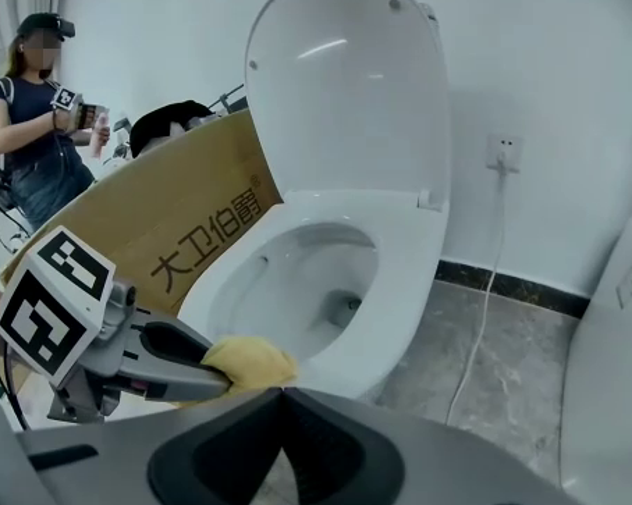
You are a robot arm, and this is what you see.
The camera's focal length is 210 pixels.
- Estimate the camera's range to point (210,223).
- Measured from the camera, point (210,223) is 46.4 centimetres away.
- Estimate the camera's range to point (376,171).
- Measured from the camera, point (376,171) is 36.7 centimetres away.
- Estimate the camera's range to point (415,118).
- Measured from the camera, point (415,118) is 28.2 centimetres away.
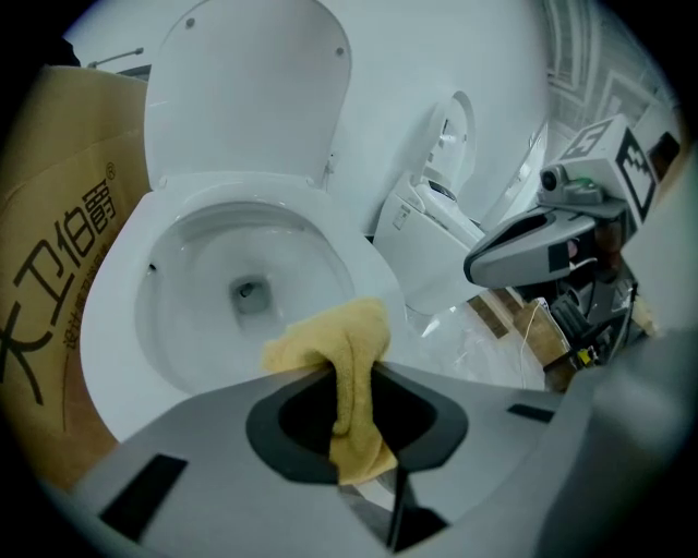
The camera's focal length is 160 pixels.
- Estimate the camera's range to the cloth seen at (339,346).
- Measured from the camera, the cloth seen at (339,346) is 9.6 centimetres away.
- Estimate the camera's range to point (410,141).
- Measured from the camera, point (410,141) is 60.3 centimetres away.
- Estimate the camera's range to point (225,195).
- Measured from the camera, point (225,195) is 21.5 centimetres away.
